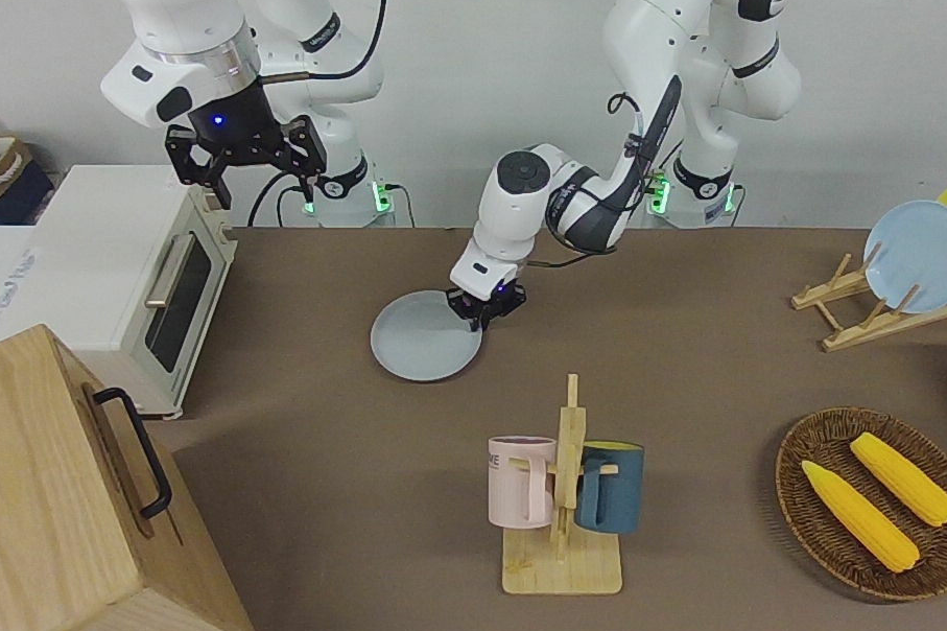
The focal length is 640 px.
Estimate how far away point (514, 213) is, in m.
0.82
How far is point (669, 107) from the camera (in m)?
0.84
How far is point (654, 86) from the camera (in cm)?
82.6
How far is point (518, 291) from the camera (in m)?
1.04
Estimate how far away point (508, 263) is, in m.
0.91
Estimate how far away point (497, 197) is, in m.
0.82
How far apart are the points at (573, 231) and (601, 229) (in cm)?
4.0
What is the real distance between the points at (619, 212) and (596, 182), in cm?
5.5
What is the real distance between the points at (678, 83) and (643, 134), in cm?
7.8
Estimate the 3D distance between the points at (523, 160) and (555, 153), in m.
0.09
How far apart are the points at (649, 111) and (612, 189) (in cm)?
11.0
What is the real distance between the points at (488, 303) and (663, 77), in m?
0.42
